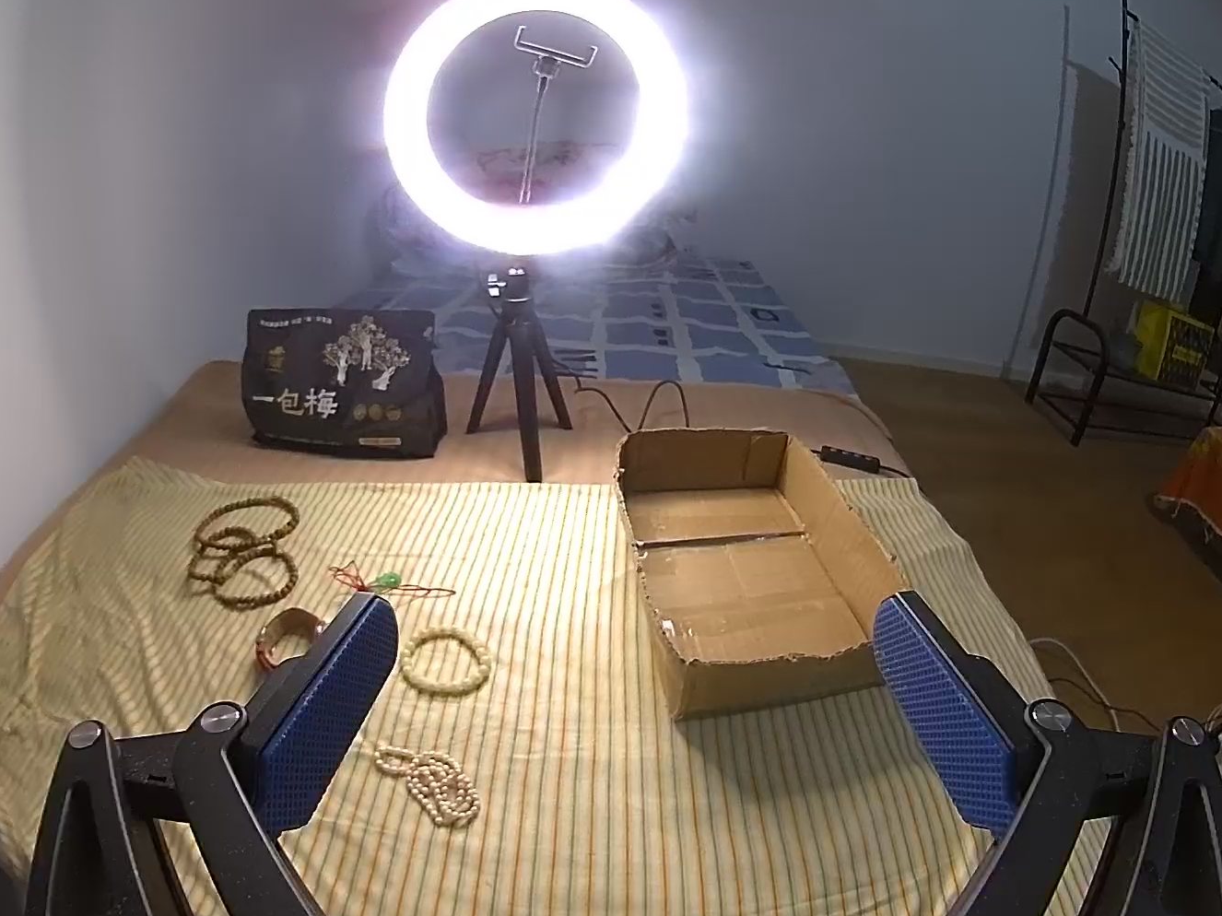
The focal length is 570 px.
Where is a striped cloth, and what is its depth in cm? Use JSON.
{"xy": [772, 860], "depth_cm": 23.6}
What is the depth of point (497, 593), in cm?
40.8
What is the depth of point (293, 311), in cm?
53.0
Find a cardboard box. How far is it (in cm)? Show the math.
Location: (767, 581)
Edge pixels: (642, 582), (872, 534)
Span in pixels = sqrt((872 - 642)**2 + (582 - 534)**2) = 235 px
Actual span ~ 18.2 cm
Distance from the camera = focal length * actual span / span in pixels = 570 * 18.2 / 235 = 44.1 cm
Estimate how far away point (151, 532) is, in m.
0.392
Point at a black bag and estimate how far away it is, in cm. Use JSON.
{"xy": [336, 381], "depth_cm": 53.8}
